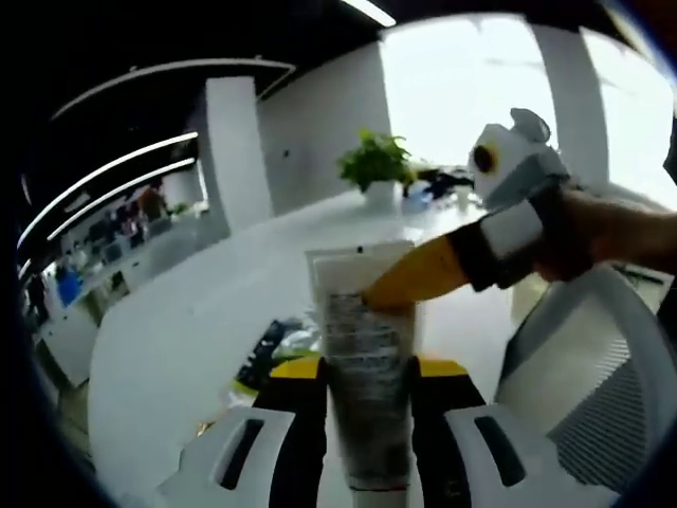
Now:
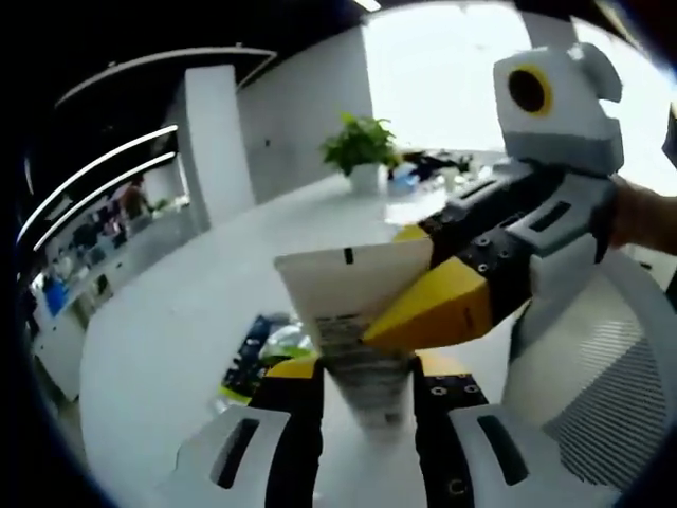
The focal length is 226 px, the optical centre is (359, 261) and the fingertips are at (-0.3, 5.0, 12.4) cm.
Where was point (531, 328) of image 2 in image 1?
[527, 344]
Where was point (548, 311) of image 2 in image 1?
[543, 327]
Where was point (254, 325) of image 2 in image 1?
[269, 328]
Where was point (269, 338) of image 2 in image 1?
[282, 340]
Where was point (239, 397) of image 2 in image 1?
[251, 391]
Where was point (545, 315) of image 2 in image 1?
[540, 332]
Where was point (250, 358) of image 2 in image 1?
[263, 357]
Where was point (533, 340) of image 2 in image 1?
[528, 356]
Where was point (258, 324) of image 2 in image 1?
[273, 327]
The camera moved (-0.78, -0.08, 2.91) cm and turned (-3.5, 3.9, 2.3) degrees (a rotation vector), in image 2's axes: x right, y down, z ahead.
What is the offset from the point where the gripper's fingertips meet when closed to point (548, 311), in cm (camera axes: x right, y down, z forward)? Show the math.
In image 1: (543, 327)
Lens distortion: too large to triangulate
Depth ≈ 19.0 cm
Right of the camera ≈ 22.2 cm
Down from the camera ≈ 5.9 cm
From the fingertips = (right, down, depth) − fingertips = (22.2, 5.9, 19.0) − (-0.3, 5.0, 12.4) = (22.5, 0.9, 6.6) cm
Is that point where the fingertips would close? no
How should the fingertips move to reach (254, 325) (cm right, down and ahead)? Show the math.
In image 1: (269, 328)
Lens distortion: too large to triangulate
Depth ≈ 30.9 cm
Right of the camera ≈ -16.2 cm
Down from the camera ≈ 9.9 cm
From the fingertips = (right, down, depth) − fingertips = (-16.2, 9.9, 30.9) − (-0.3, 5.0, 12.4) = (-15.9, 4.9, 18.5) cm
Is that point where the fingertips would close? no
